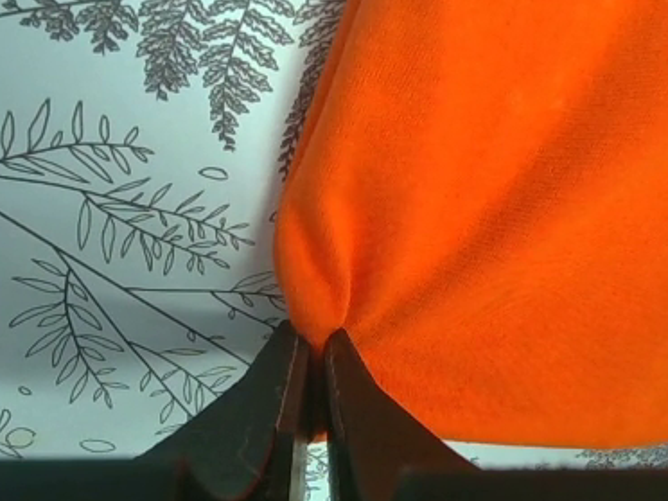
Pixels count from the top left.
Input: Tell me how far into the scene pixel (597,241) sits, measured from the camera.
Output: Maybe 0.156 m.
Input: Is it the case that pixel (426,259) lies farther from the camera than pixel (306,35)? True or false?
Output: true
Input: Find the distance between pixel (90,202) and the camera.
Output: 0.117 m, roughly.
